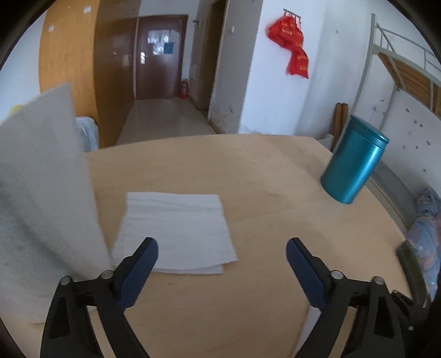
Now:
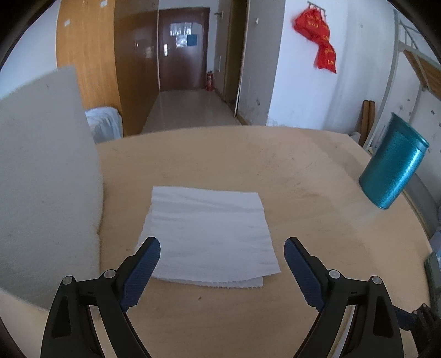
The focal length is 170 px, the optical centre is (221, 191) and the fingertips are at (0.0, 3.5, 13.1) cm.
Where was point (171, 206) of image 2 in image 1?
[143, 209]
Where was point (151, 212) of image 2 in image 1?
[127, 214]
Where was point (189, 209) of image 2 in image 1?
[158, 210]
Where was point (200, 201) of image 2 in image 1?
[168, 204]
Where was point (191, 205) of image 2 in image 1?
[160, 207]
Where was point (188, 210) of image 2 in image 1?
[158, 211]
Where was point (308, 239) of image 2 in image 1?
[269, 232]
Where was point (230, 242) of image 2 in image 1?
[193, 236]
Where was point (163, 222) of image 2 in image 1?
[138, 223]
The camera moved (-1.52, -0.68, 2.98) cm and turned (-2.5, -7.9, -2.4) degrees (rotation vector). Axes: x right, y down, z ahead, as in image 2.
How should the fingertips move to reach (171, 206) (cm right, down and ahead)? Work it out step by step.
Same point in image 1: (143, 209)
Lens distortion: small
Corrected for the turn = (143, 209) rotated by (2.5, 7.9, 2.4) degrees = (170, 198)
Shift in y = 198 − 206 = -8 px, too small to triangulate
Depth ≈ 17.1 cm
Right of the camera = (x − centre x) × depth / focal length = (171 − 221) × 17.1 / 170 = -5.0 cm
Down from the camera = (y − centre y) × depth / focal length = (206 − 191) × 17.1 / 170 = 1.5 cm
From the fingertips = (right, down, depth) − fingertips = (-5.0, 1.5, 17.1) − (0.0, 3.5, 13.1) = (-5.0, -2.0, 4.0) cm
Between the fingers? no
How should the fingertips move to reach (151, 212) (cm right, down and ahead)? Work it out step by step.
Same point in image 1: (127, 214)
Lens distortion: too large to triangulate
Depth ≈ 16.5 cm
Right of the camera ≈ -7.2 cm
Down from the camera ≈ 2.2 cm
From the fingertips = (right, down, depth) − fingertips = (-7.2, 2.2, 16.5) − (0.0, 3.5, 13.1) = (-7.2, -1.3, 3.4) cm
Between the fingers? no
